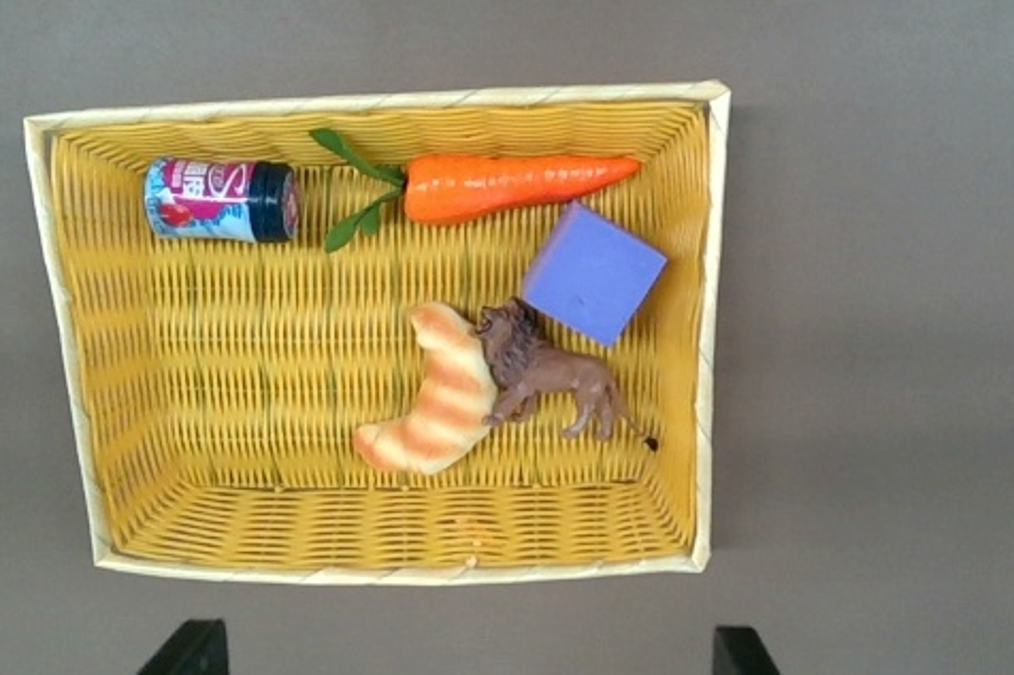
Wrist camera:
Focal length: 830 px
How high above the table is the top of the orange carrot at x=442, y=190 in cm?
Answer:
Its top is 4.2 cm up.
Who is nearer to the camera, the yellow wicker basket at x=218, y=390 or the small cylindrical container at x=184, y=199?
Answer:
The small cylindrical container sits closer.
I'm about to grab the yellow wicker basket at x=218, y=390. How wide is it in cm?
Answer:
roughly 38.1 cm
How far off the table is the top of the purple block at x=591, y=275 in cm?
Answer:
It reaches 6.4 cm.
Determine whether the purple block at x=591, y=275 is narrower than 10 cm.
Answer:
Yes
